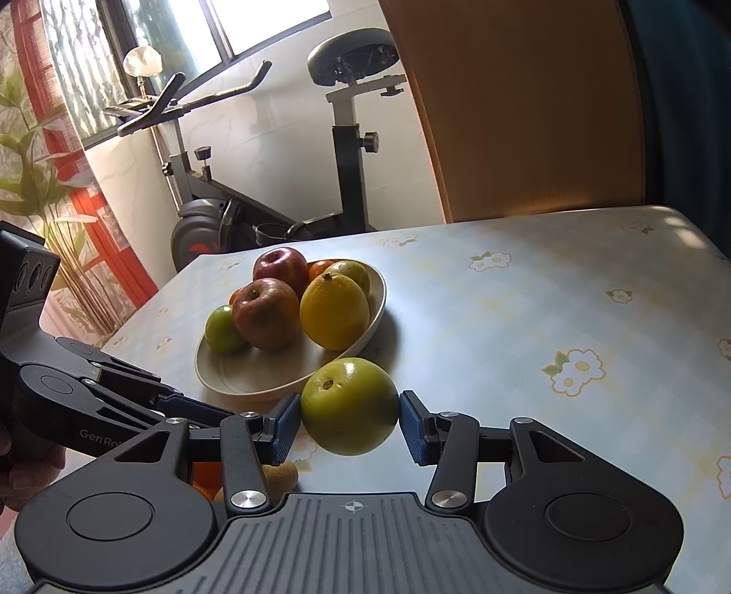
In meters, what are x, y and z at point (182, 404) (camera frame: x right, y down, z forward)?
(-0.113, 0.057, 0.205)

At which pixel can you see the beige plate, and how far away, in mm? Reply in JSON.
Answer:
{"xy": [256, 379], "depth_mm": 290}

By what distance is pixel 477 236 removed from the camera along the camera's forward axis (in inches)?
14.81

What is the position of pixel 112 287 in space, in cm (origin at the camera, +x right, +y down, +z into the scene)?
(-67.3, -8.9, 78.6)

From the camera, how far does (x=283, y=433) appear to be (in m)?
0.106

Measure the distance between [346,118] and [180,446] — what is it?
0.804 m

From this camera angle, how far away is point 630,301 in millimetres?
211

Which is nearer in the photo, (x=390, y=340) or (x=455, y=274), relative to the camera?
(x=390, y=340)

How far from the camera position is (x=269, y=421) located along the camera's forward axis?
10.5 cm

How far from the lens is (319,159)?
3.530ft

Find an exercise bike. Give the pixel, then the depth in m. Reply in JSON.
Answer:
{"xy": [352, 175], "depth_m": 0.790}

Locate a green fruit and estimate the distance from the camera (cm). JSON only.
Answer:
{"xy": [350, 407], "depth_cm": 12.7}

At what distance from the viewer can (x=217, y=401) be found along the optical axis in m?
0.291

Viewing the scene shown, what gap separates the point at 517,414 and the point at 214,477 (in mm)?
197

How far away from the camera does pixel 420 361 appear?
251mm

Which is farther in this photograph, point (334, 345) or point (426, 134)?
point (426, 134)

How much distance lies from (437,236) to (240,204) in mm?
747

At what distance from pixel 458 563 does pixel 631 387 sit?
0.203 meters

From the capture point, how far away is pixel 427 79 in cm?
34.4

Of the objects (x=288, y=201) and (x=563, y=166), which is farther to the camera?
(x=288, y=201)
